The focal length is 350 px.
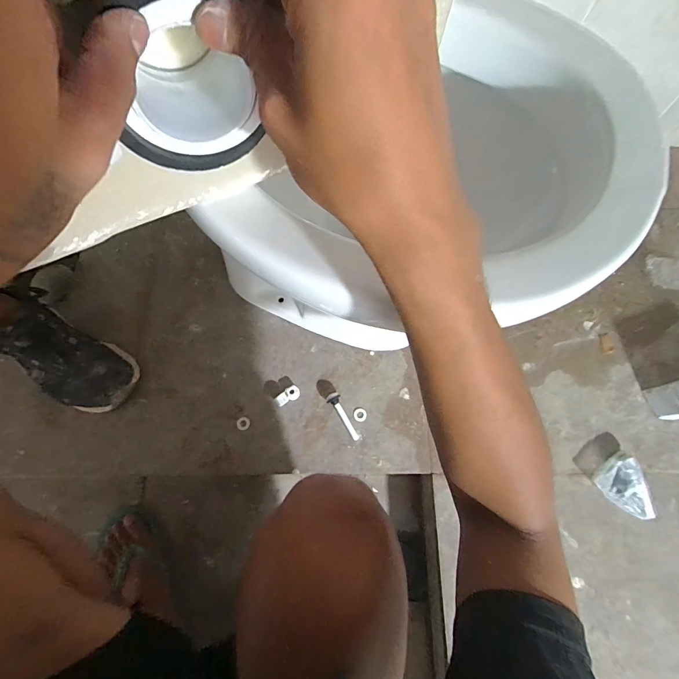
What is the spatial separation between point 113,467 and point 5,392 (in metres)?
0.220

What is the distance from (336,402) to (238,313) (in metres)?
0.239

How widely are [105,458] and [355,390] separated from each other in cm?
41.4

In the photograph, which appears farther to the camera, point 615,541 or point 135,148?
point 615,541

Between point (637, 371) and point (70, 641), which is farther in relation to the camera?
point (637, 371)

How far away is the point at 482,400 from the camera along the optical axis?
200 mm

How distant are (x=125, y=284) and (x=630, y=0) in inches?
36.89

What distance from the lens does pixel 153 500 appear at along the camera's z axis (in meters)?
0.613

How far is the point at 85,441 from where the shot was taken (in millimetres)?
561

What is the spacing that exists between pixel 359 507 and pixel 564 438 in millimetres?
453

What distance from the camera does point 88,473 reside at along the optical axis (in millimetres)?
554

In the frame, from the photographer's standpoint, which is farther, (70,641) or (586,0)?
(586,0)

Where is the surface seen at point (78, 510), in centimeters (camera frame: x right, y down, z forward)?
(-45.2, 29.6, 60.9)

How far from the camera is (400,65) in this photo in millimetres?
113

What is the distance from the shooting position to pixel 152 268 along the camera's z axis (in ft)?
2.144

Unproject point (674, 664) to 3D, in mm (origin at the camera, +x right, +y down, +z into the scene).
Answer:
(463, 450, 487)

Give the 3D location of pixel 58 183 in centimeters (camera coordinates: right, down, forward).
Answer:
(-9.1, -5.1, 11.4)

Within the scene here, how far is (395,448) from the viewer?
22.79 inches

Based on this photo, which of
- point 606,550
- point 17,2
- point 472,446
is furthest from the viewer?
point 606,550

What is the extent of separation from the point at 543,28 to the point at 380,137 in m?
0.339

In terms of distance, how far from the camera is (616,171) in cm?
27.5

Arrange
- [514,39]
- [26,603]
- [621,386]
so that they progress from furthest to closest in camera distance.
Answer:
[621,386] → [514,39] → [26,603]

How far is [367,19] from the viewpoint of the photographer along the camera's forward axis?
0.103 metres
